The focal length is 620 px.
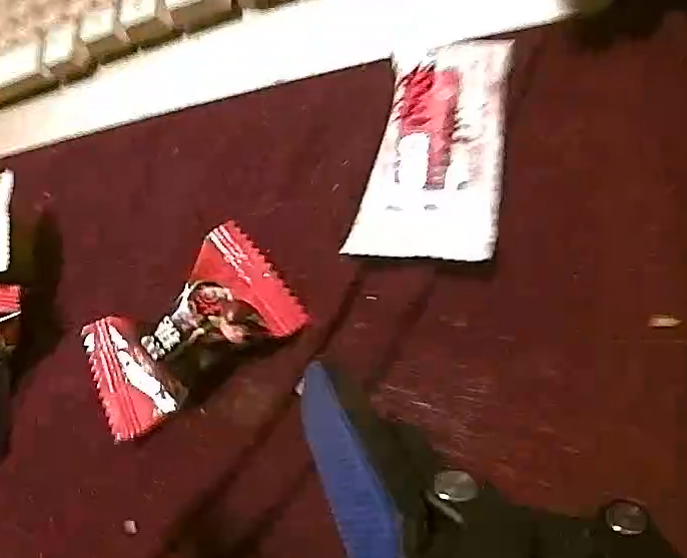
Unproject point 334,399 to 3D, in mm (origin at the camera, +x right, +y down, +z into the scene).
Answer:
(-1, 21, 106)

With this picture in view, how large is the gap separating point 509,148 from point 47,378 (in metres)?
0.162

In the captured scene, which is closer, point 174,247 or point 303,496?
point 303,496

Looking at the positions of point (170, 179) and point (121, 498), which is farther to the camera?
point (170, 179)

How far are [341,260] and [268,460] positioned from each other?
56 millimetres

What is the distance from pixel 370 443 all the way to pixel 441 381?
0.170 feet

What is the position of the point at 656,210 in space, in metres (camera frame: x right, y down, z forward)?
(0.078, -0.013, 0.137)

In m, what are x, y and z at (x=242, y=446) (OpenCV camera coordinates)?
(-0.024, 0.043, 0.154)

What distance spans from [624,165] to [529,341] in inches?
1.99

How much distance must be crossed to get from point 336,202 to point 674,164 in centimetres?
9.6

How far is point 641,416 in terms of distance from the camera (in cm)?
12.2

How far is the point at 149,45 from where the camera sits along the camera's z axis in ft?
0.778

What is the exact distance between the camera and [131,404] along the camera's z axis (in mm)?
163

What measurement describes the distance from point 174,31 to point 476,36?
12.4 cm

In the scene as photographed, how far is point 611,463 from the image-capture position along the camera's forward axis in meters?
0.120

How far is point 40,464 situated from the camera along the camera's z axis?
0.572ft

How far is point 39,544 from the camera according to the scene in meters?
0.160

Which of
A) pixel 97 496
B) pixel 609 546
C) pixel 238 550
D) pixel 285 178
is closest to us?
pixel 609 546

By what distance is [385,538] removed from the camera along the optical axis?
80mm

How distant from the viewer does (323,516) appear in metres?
0.138

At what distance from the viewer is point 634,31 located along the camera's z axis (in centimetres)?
15.7

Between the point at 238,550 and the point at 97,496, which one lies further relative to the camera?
the point at 97,496

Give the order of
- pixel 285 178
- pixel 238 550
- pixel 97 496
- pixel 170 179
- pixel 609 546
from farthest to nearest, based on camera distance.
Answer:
pixel 170 179 > pixel 285 178 > pixel 97 496 > pixel 238 550 > pixel 609 546
